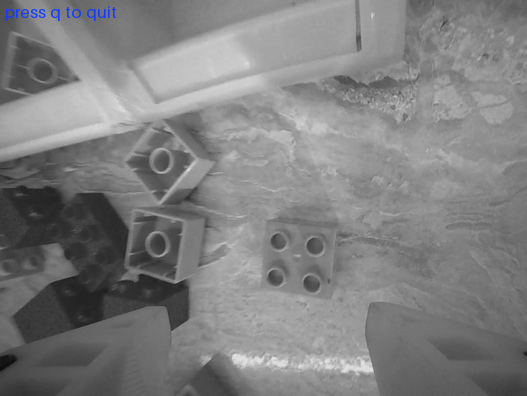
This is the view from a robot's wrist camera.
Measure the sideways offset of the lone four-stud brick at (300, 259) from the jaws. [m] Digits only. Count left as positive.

-0.014

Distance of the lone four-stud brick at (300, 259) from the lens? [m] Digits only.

0.139

